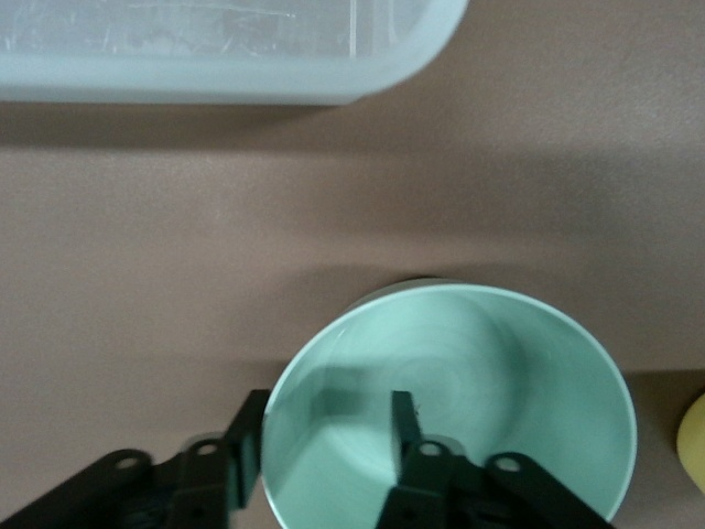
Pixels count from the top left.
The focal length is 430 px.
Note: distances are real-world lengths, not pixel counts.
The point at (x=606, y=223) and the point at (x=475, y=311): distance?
~6.0 centimetres
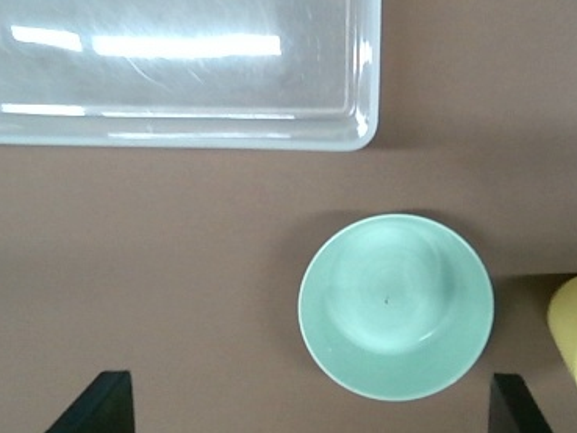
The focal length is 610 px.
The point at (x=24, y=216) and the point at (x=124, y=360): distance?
~12.0 centimetres
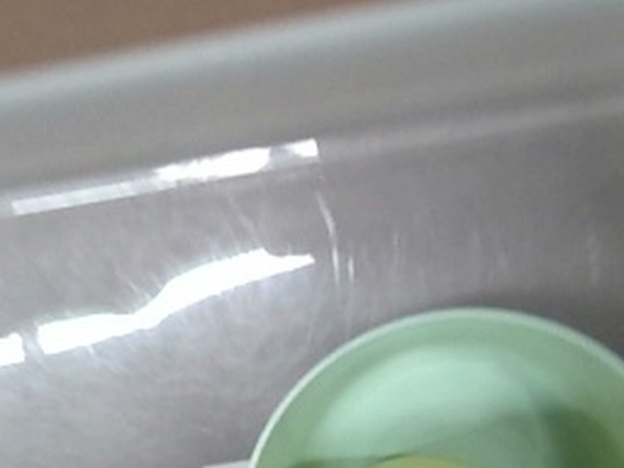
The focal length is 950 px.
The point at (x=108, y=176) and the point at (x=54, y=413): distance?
~7.4 centimetres
